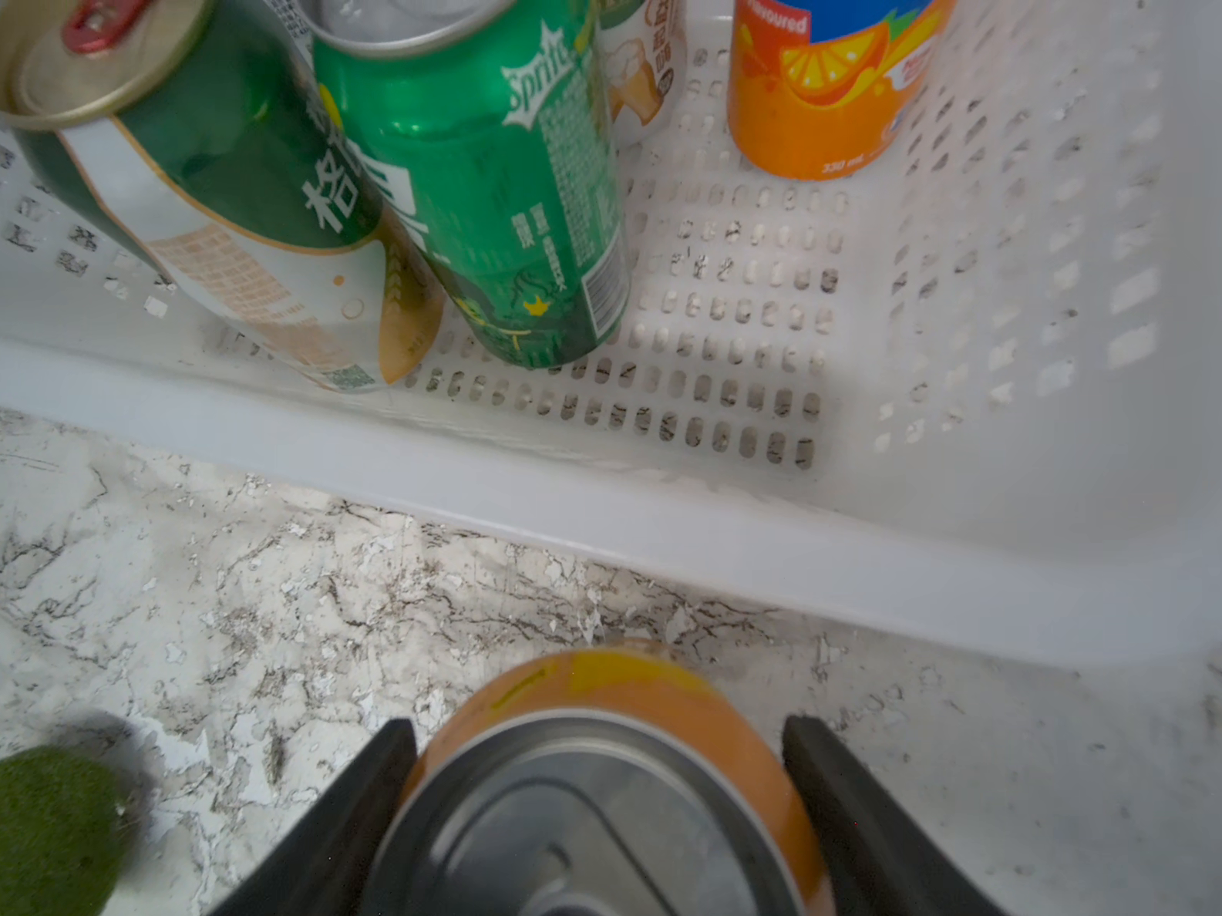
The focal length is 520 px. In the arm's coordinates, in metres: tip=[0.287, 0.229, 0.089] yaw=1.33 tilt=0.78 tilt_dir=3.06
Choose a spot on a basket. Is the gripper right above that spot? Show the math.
Basket: pixel (1050, 264)
Going straight down, the gripper lands at: (592, 755)
Error right in the picture ≈ 0.098 m
Error up in the picture ≈ 0.091 m
Picture right, in the arm's axes = (cos(yaw), sin(yaw)) = (cos(1.33), sin(1.33)) = (0.238, 0.971)
Picture up, in the arm's axes = (-sin(yaw), cos(yaw)) = (-0.971, 0.238)
Move = error right × picture right + error up × picture up = 0.098 × (0.238, 0.971) + 0.091 × (-0.971, 0.238) = (-0.065, 0.117) m
Goal = tip + move = (0.287, 0.229) + (-0.065, 0.117) = (0.222, 0.346) m
Distance to move = √((-0.065)² + 0.117²) = 0.134 m
Lined up (within 0.02 m)? 0.134 ≥ 0.02, so no
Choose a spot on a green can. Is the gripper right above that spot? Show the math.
Green can: pixel (464, 91)
Going straight down, the gripper lands at: (592, 755)
Error right in the picture ≈ -0.019 m
Error up in the picture ≈ 0.110 m
Picture right, in the arm's axes = (cos(yaw), sin(yaw)) = (cos(1.33), sin(1.33)) = (0.238, 0.971)
Picture up, in the arm's axes = (-sin(yaw), cos(yaw)) = (-0.971, 0.238)
Move = error right × picture right + error up × picture up = -0.019 × (0.238, 0.971) + 0.110 × (-0.971, 0.238) = (-0.111, 0.008) m
Goal = tip + move = (0.287, 0.229) + (-0.111, 0.008) = (0.176, 0.237) m
Distance to move = √((-0.111)² + 0.008²) = 0.111 m
Lined up (within 0.02 m)? 0.111 ≥ 0.02, so no
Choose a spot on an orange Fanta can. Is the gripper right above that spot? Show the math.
Orange Fanta can: pixel (829, 62)
Going straight down, the gripper lands at: (592, 755)
Error right in the picture ≈ 0.066 m
Error up in the picture ≈ 0.168 m
Picture right, in the arm's axes = (cos(yaw), sin(yaw)) = (cos(1.33), sin(1.33)) = (0.238, 0.971)
Picture up, in the arm's axes = (-sin(yaw), cos(yaw)) = (-0.971, 0.238)
Move = error right × picture right + error up × picture up = 0.066 × (0.238, 0.971) + 0.168 × (-0.971, 0.238) = (-0.147, 0.104) m
Goal = tip + move = (0.287, 0.229) + (-0.147, 0.104) = (0.140, 0.333) m
Distance to move = √((-0.147)² + 0.104²) = 0.180 m
Lined up (within 0.02 m)? 0.180 ≥ 0.02, so no
